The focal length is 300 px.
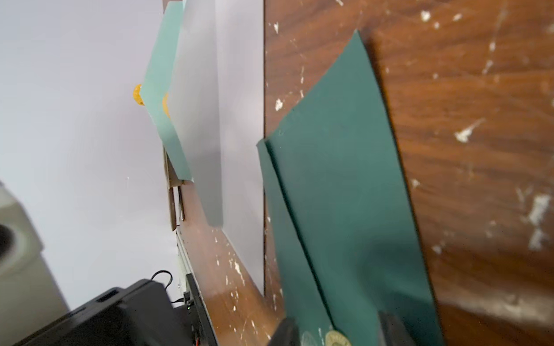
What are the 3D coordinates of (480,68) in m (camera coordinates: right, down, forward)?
(0.049, -0.024, 0.064)

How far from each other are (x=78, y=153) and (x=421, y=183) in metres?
0.747

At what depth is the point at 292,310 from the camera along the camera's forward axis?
0.556 feet

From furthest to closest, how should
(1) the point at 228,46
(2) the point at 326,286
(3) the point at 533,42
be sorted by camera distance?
1. (1) the point at 228,46
2. (2) the point at 326,286
3. (3) the point at 533,42

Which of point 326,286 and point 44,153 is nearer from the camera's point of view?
point 326,286

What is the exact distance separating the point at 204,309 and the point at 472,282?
17.44 inches

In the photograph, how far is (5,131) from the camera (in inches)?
25.26

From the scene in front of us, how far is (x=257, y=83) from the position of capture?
188 millimetres

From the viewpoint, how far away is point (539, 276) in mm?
55

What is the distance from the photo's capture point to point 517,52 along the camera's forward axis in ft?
0.185

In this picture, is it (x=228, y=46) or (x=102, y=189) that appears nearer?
(x=228, y=46)

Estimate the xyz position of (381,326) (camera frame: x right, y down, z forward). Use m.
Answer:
(0.031, 0.041, 0.082)

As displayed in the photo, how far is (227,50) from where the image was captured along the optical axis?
239 millimetres

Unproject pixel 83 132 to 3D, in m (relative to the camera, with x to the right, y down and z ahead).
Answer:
(-0.387, -0.079, 0.682)

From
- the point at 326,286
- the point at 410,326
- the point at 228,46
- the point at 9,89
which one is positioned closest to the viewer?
the point at 410,326

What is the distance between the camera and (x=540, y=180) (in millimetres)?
54

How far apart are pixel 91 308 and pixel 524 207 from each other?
20.3 centimetres

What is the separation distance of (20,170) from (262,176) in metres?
0.669

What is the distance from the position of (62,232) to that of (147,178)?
18.3 centimetres

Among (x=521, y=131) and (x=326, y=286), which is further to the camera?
(x=326, y=286)

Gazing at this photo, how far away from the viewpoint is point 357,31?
0.101 metres

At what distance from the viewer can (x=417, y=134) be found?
83 millimetres

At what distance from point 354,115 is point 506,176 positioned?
5.5 cm
